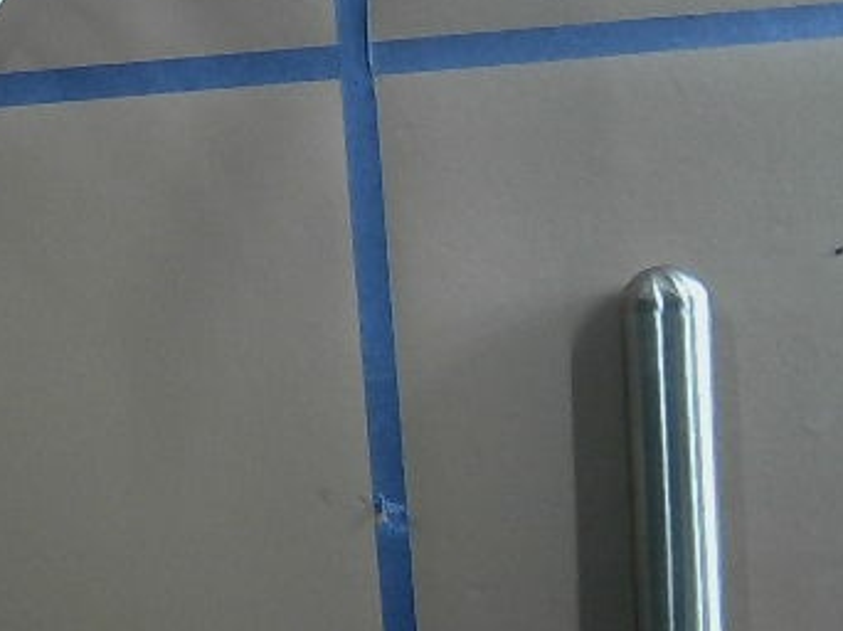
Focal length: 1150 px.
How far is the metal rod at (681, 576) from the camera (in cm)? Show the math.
True span ≈ 2.3 cm
Endpoints: (637, 579), (721, 575)
Span in pixels = √((721 - 637)² + (579 - 575)²) = 84 px
Depth = focal length × true span / span in pixels = 1150 × 2.3 / 84 = 31.5 cm
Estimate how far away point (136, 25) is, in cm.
33.5
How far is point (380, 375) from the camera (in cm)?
34.0
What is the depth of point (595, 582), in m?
0.343
